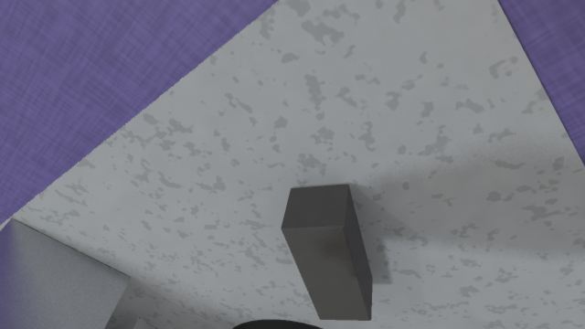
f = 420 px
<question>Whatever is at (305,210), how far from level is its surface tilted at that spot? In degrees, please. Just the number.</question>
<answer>90</answer>
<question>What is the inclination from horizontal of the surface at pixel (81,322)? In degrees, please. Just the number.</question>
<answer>90</answer>
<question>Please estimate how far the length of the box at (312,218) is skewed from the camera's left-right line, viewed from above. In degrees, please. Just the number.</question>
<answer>75</answer>
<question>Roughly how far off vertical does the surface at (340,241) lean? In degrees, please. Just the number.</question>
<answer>89</answer>
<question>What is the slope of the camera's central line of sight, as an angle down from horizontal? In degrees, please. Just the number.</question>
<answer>47</answer>
